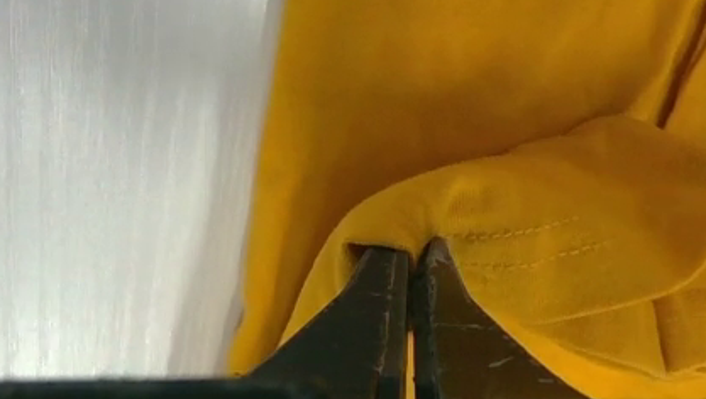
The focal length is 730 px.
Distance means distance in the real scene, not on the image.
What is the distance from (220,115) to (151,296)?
5.3cm

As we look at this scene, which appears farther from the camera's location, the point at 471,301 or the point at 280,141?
the point at 280,141

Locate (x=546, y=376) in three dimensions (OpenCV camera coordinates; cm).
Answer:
(2.1, 1.9, 7.8)

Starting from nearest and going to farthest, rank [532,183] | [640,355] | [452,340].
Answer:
[452,340], [532,183], [640,355]

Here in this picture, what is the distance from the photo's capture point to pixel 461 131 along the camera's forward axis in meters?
0.18

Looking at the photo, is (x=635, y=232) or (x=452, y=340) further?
(x=635, y=232)

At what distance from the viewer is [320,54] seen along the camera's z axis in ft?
0.52

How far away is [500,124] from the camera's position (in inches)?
7.19

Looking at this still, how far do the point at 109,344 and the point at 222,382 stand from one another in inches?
6.62

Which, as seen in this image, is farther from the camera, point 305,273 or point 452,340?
point 305,273

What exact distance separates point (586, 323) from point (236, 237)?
88 mm

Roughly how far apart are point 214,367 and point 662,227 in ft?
0.41

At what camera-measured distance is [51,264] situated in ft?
0.57

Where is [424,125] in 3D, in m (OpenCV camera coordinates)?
(0.017, -0.018, 0.175)

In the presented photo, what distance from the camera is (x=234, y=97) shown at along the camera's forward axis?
0.534 feet

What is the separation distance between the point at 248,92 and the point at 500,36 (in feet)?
0.20

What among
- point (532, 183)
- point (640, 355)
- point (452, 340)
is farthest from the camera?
point (640, 355)

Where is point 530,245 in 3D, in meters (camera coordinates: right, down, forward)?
(0.039, 0.010, 0.160)

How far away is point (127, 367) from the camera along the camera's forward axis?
19.9 cm

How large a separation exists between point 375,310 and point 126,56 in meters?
0.08

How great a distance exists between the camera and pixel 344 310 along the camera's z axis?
0.10 m

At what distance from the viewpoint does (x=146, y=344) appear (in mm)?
197

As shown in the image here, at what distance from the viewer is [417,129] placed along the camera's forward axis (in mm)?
175
